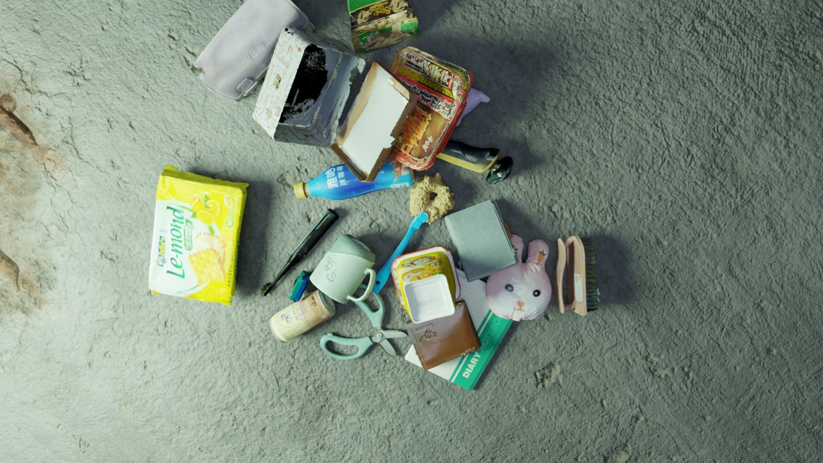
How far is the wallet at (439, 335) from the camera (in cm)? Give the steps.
Opposite edges: (414, 347), (473, 323)
Actual size parallel to the image plane ≈ 12.1 cm
Size in pixels = √((473 − 414)² + (347 − 323)²) = 64 px
Focal length ≈ 590 px
Depth = focal length × actual size / size in pixels = 590 × 12.1 / 64 = 111.5 cm
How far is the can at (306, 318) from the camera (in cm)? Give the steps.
Opposite edges: (272, 332), (331, 299)
Actual size parallel to the image plane ≈ 12.8 cm
Size in pixels = √((331 − 272)² + (332 − 299)²) = 68 px
Depth = focal length × actual size / size in pixels = 590 × 12.8 / 68 = 111.1 cm
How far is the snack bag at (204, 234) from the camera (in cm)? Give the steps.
Opposite edges: (204, 176), (189, 299)
Actual size parallel to the image plane ≈ 22.9 cm
Size in pixels = √((204 − 189)² + (299 − 176)²) = 124 px
Depth = focal length × actual size / size in pixels = 590 × 22.9 / 124 = 109.0 cm
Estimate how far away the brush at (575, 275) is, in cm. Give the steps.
Opposite edges: (575, 235), (580, 315)
Actual size parallel to the image plane ≈ 14.9 cm
Size in pixels = √((580 − 575)² + (315 − 235)²) = 80 px
Depth = focal length × actual size / size in pixels = 590 × 14.9 / 80 = 109.9 cm
